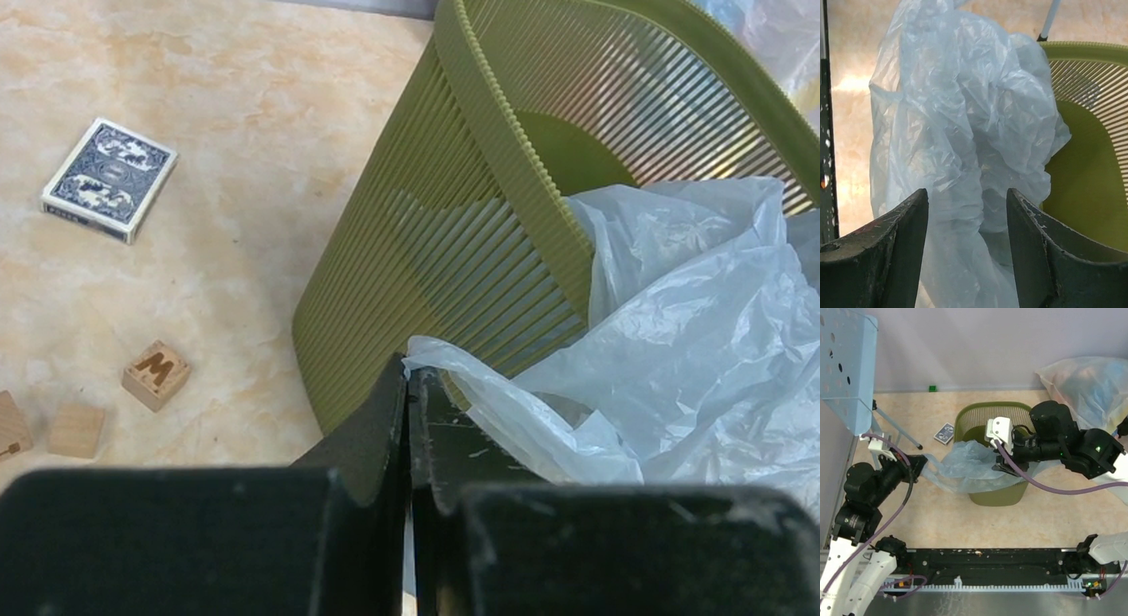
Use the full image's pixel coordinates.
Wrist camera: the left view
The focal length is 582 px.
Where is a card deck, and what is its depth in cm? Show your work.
Pixel: (108, 179)
Endpoints: (68, 158), (152, 204)
Apparent size = √((152 - 68)² + (204 - 158)²) = 96 px
Physical size ≈ 6.8 cm
Depth = focal length × physical size / apparent size = 582 × 6.8 / 96 = 41.2 cm
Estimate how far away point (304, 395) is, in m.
0.443
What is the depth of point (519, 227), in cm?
21.3
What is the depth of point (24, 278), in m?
0.390
